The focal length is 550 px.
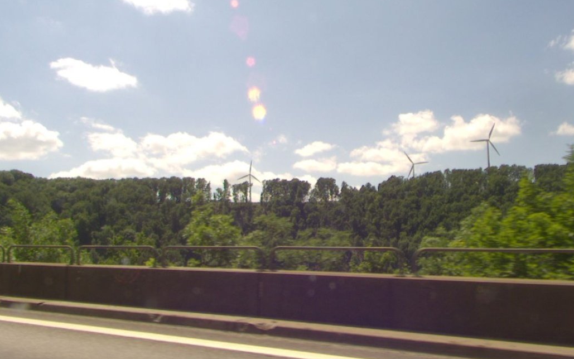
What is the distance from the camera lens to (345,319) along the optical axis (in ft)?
26.2

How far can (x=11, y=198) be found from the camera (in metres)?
20.1

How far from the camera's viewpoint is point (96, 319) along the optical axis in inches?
379

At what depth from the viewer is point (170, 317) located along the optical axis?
8.96m

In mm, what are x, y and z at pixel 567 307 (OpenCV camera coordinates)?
(3347, 1470, 6397)

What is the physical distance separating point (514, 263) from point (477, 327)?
4240mm

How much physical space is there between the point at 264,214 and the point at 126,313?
253 inches

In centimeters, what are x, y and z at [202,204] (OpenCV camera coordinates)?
(-261, 76, 1695)

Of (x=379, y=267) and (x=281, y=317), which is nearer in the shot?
(x=281, y=317)

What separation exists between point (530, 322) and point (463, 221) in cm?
1211

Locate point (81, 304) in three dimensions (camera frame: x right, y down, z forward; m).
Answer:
(-4.00, 2.33, 10.56)

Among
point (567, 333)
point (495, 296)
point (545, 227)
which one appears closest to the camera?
point (567, 333)

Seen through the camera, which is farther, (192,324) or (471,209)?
(471,209)

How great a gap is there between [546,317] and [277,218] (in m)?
9.88

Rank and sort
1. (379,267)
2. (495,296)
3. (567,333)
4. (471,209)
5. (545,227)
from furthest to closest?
(379,267), (471,209), (545,227), (495,296), (567,333)

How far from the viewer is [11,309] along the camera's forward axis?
11.0m

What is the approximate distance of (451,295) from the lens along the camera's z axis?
718cm

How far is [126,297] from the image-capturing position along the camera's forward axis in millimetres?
10534

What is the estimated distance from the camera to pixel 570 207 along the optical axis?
11690mm

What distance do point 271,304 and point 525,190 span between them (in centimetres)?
772

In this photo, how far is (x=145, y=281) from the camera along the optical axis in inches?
405

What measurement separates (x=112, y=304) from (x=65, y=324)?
1.50m

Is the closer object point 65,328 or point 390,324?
point 390,324
